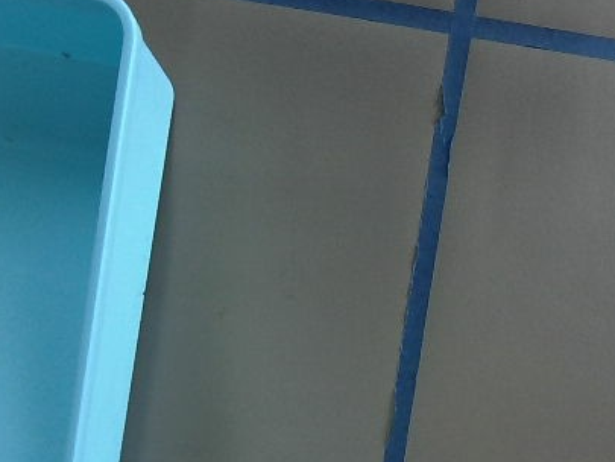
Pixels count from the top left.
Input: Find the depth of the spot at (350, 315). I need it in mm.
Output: Around 342mm.
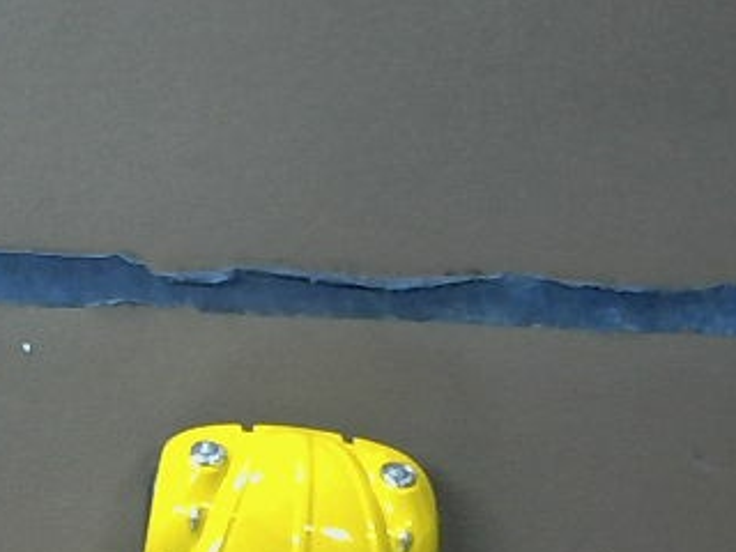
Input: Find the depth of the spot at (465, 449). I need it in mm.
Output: Around 196mm.
